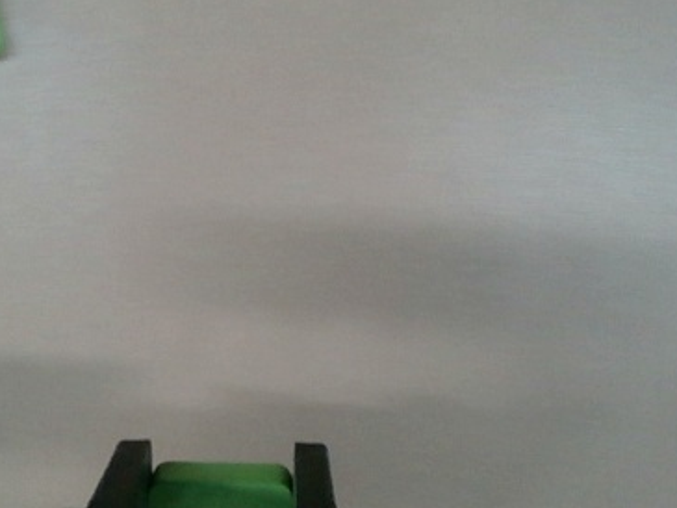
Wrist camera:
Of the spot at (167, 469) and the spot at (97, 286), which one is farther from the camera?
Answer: the spot at (97, 286)
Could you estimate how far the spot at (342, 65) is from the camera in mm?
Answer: Approximately 226 mm.
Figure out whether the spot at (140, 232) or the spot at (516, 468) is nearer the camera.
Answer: I'd say the spot at (140, 232).
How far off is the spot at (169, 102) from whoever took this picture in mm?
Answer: Somewhere near 217 mm.
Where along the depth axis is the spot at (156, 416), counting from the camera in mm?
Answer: The camera is 229 mm from the spot at (156, 416).
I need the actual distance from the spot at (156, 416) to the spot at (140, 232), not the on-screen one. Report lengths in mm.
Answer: Somewhere around 60 mm.
